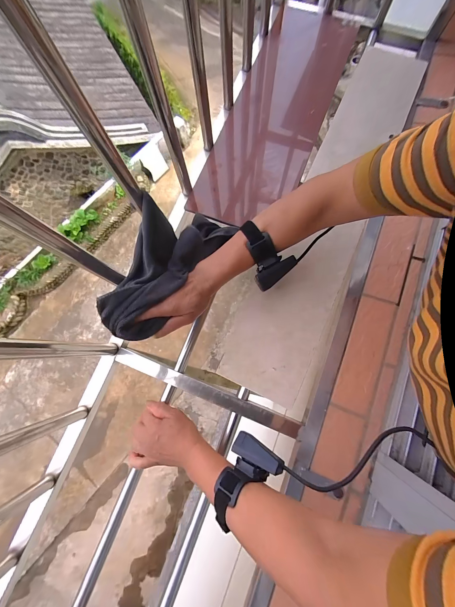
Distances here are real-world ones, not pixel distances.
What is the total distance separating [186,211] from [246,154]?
0.627 meters

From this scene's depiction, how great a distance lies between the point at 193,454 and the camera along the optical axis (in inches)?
13.33

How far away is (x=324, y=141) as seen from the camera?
474 millimetres

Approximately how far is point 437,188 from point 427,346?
0.518ft

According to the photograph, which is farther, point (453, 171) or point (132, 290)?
point (132, 290)

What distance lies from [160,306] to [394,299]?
0.404m

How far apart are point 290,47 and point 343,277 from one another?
61.8 cm

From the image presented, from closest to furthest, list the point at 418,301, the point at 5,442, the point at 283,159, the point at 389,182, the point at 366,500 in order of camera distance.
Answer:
the point at 389,182, the point at 5,442, the point at 366,500, the point at 418,301, the point at 283,159

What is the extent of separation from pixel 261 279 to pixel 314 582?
0.325m

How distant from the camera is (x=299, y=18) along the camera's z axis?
56.7 centimetres

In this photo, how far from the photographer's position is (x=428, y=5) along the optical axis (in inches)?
22.84

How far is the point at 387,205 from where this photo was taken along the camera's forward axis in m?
0.255

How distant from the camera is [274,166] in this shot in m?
1.051

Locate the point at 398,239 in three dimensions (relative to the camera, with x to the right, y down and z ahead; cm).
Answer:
(31.9, -12.0, 43.6)

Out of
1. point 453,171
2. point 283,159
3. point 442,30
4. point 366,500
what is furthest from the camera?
point 283,159

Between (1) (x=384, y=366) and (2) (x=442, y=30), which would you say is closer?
(1) (x=384, y=366)

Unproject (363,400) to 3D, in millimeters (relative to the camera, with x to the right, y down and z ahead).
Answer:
(225, 161, 386)

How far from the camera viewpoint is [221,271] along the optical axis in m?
0.354

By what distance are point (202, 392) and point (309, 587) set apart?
248mm

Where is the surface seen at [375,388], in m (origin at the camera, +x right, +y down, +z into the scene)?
(0.246, 0.141, 0.388)

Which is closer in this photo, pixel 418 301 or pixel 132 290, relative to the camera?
pixel 132 290

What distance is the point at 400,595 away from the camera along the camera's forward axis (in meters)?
0.144

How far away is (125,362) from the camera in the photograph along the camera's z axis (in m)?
0.421
